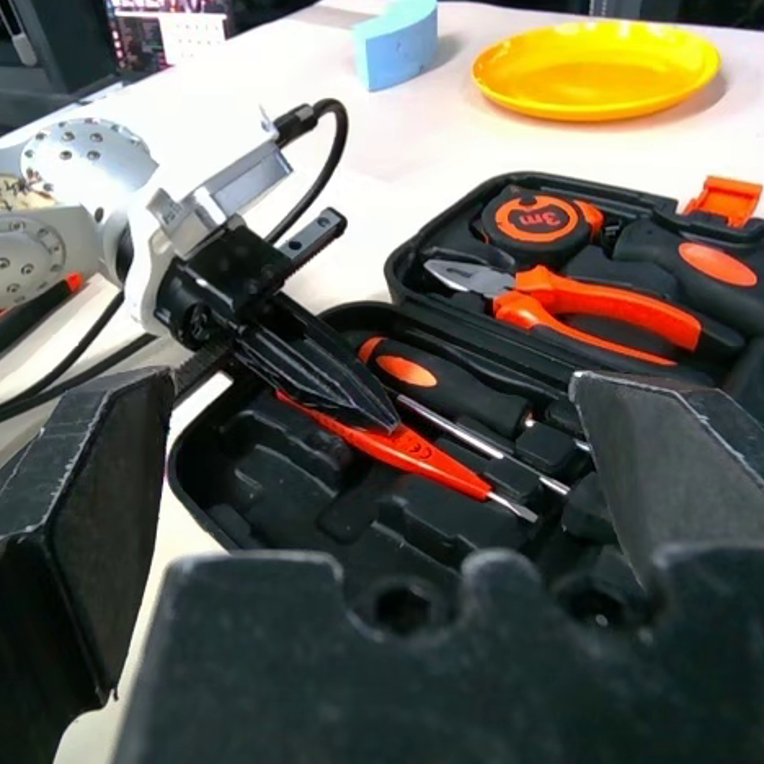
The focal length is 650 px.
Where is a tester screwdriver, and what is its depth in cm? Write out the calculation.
Location: (415, 453)
Edges: (400, 469), (417, 432)
Span in pixels = sqrt((417 - 400)**2 + (469 - 432)**2) = 41 px
Real span ~ 1.6 cm
Distance = focal length * real span / span in pixels = 650 * 1.6 / 41 = 25.4 cm
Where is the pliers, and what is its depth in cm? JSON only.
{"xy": [572, 296], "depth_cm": 29.4}
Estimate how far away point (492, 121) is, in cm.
49.9
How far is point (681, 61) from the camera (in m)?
0.505
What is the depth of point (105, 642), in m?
0.067
